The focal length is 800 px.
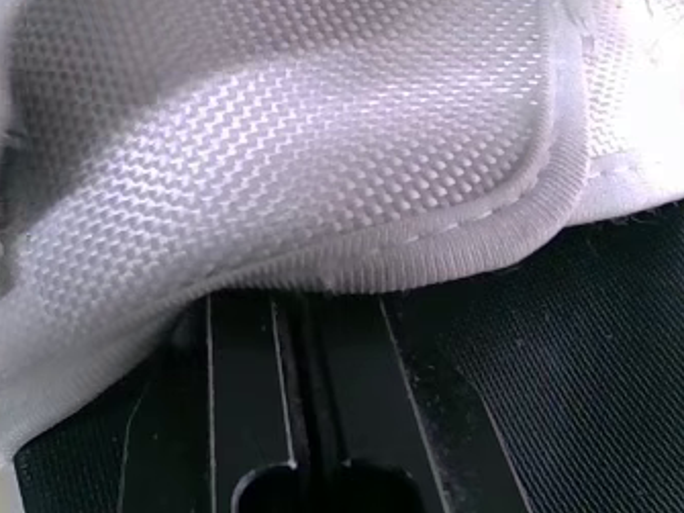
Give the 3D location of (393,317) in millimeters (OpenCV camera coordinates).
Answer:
(5, 6, 84)

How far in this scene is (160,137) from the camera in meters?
0.08

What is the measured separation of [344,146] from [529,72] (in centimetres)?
2.2

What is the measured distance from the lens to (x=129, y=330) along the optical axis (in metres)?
0.08

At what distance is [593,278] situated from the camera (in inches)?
3.97

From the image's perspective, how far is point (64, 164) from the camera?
0.08 metres

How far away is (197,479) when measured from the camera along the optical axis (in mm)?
61

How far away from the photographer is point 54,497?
8.5cm

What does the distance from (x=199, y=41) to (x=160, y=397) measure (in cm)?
3.6

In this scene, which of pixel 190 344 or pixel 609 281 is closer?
pixel 190 344

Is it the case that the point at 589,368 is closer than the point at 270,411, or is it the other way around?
the point at 270,411

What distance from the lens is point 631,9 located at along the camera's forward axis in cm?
9.7

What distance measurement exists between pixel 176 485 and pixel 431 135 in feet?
0.13

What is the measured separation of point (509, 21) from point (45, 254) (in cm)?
5.4

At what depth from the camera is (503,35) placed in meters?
0.09

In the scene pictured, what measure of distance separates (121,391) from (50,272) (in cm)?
1.4

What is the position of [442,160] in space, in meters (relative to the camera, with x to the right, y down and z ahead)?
(0.009, -0.009, 0.078)

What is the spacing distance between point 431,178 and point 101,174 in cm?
3.2

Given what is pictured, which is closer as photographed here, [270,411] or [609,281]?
[270,411]

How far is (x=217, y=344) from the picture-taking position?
0.07m

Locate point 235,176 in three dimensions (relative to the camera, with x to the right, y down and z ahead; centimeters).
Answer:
(-1.0, -0.7, 7.4)
